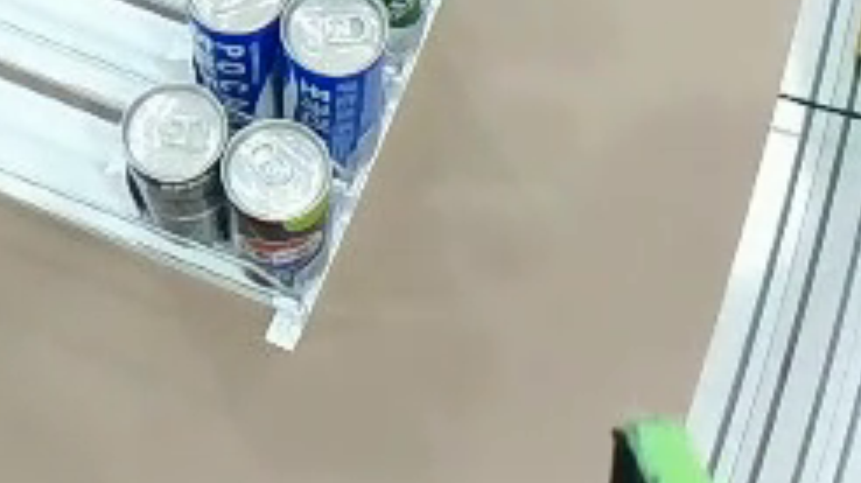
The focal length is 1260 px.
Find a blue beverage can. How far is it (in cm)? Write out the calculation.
Location: (330, 29)
Opposite edges: (292, 77), (383, 77)
Apparent size = 383 - 292 = 91 px
True size ≈ 4.4 cm
Depth = focal length · true size / apparent size = 1260 · 4.4 / 91 = 60.9 cm
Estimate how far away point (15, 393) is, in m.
0.66
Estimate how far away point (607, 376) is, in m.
0.67
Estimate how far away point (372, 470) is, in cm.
64.6
